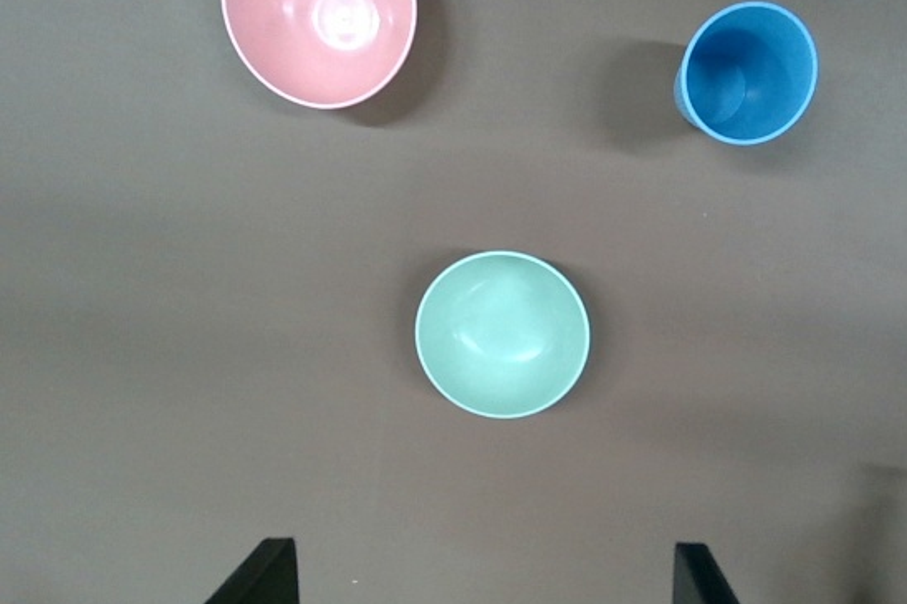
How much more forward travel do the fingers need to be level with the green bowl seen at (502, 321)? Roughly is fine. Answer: about 38 cm
